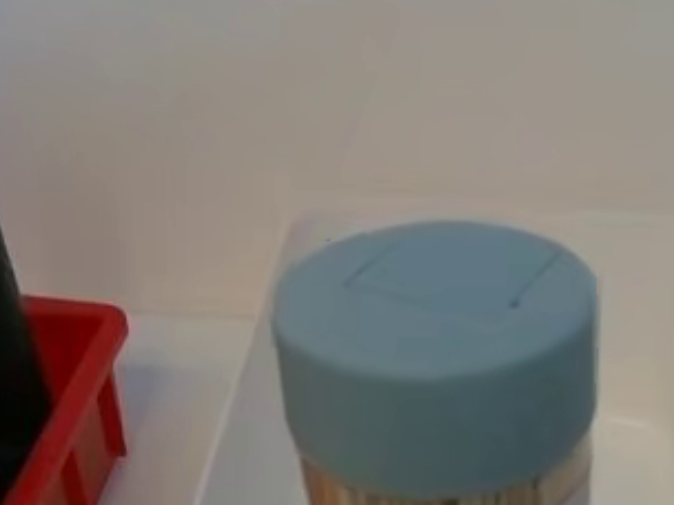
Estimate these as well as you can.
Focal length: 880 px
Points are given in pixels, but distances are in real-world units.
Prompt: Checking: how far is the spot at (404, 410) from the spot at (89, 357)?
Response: roughly 11 in

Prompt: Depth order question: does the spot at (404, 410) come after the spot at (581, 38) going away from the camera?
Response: no

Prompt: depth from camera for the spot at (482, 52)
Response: roughly 16 in

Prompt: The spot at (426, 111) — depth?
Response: roughly 17 in

